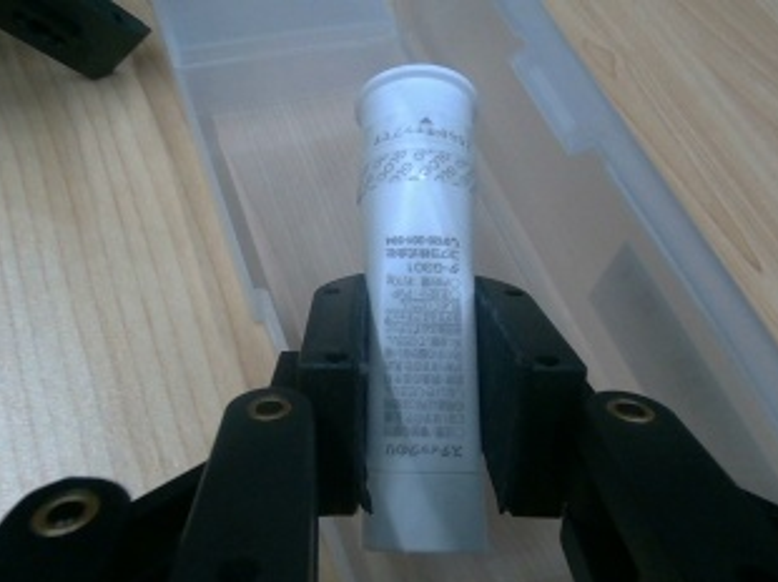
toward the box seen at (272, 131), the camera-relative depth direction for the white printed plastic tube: farther
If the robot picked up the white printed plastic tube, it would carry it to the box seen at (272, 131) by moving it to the left in the frame.
